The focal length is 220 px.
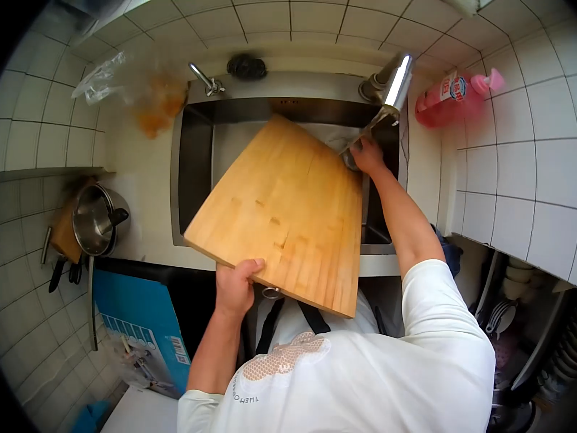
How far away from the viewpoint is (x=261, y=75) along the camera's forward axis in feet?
1.448

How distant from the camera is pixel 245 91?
48.2 centimetres

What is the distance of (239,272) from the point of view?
29.6 centimetres

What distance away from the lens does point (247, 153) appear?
1.439 feet

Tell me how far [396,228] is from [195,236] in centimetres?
33.8

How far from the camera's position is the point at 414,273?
0.908 ft

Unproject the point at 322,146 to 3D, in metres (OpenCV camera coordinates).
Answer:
(0.096, -0.200, 0.606)

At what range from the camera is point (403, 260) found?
0.333 metres

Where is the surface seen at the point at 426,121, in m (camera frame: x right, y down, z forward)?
(0.334, -0.241, 0.433)

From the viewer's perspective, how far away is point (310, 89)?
0.470 meters

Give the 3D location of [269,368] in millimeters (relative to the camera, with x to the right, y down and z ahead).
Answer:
(-32, 215, 262)

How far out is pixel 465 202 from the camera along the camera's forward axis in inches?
15.23

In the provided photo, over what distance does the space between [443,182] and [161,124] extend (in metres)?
0.729

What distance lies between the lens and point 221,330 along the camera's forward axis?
0.292 m

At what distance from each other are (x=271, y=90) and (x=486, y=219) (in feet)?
1.893

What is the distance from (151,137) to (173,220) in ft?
0.763
